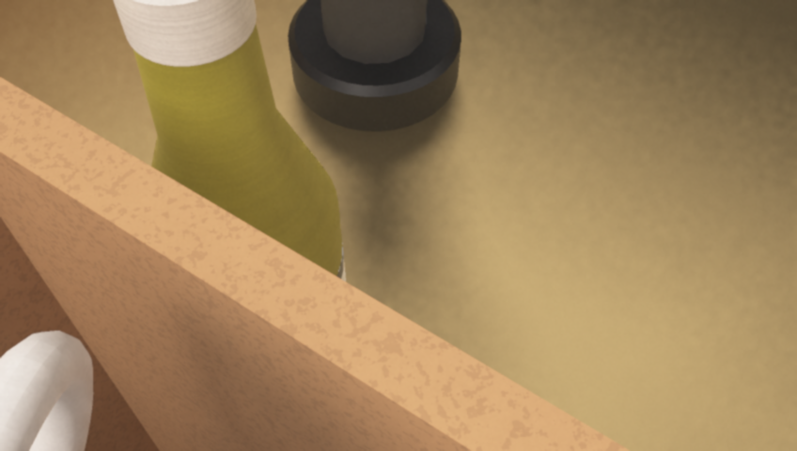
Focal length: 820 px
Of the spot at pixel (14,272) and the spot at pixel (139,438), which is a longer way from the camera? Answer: spot at pixel (139,438)
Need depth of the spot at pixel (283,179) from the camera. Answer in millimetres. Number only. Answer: 223
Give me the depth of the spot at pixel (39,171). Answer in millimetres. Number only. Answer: 157
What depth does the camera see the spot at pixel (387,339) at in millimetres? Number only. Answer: 137
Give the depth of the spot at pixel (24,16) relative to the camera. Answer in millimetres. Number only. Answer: 503
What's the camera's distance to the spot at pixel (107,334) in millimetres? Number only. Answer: 227
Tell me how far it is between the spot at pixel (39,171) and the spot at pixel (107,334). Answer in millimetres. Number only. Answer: 82
